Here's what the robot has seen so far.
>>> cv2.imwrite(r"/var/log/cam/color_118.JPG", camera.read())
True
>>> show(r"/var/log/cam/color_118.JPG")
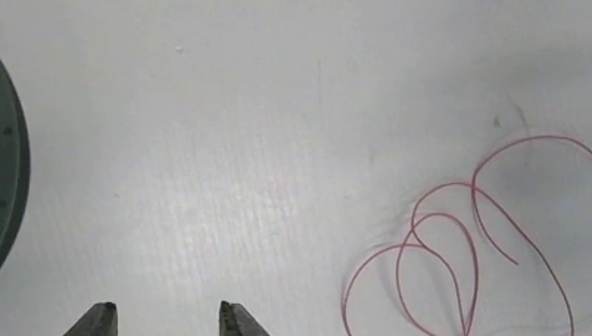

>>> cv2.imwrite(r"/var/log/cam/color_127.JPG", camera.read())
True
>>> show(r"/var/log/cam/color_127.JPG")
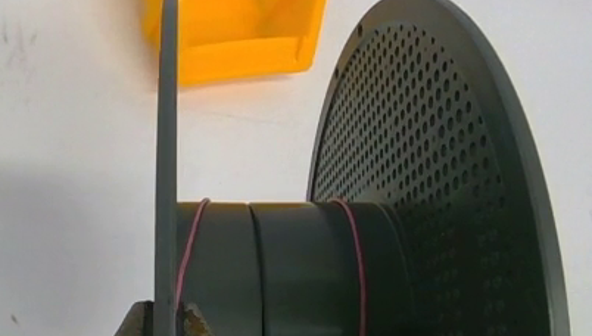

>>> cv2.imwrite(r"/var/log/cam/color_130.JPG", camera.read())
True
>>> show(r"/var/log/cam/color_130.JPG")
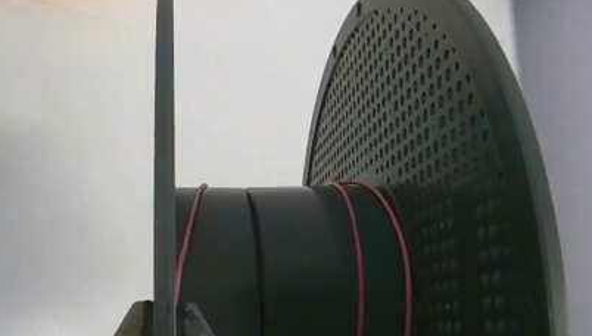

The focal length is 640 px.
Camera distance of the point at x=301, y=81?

Roughly 60.1 centimeters

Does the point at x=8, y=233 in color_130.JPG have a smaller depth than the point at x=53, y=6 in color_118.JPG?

No

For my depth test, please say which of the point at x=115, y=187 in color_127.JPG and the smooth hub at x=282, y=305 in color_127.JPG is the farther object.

The point at x=115, y=187 in color_127.JPG

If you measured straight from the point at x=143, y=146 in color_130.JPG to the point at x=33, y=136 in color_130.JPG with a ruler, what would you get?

Roughly 8.6 centimeters

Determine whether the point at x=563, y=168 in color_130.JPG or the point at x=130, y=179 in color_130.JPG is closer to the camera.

The point at x=130, y=179 in color_130.JPG

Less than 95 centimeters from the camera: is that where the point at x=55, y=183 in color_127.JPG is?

Yes

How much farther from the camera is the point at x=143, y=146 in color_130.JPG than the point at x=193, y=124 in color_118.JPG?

12.1 centimeters

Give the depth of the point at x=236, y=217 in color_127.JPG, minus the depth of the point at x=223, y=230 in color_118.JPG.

-16.6 centimeters

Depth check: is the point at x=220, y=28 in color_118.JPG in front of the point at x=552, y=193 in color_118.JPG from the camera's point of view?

Yes

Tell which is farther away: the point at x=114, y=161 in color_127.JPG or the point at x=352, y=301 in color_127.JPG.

The point at x=114, y=161 in color_127.JPG

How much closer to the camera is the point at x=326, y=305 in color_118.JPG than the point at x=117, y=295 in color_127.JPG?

6.1 centimeters

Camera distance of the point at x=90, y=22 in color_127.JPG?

Roughly 47.6 centimeters

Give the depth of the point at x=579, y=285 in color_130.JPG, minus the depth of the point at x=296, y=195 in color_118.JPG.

50.2 centimeters

